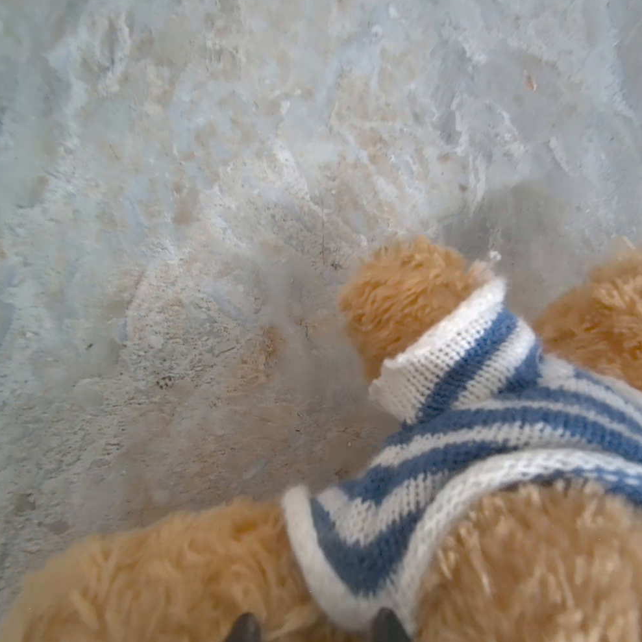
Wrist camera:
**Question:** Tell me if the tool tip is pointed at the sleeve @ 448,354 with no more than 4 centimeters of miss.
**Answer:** No.

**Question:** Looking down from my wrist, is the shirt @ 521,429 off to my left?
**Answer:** No.

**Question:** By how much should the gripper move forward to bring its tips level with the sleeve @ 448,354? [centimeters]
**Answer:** 5.2 centimeters.

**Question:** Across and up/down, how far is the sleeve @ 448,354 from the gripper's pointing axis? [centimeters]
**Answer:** 3.9 centimeters to the right, 3.9 centimeters up.

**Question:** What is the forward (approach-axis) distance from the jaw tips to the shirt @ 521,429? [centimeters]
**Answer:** 2.0 centimeters.

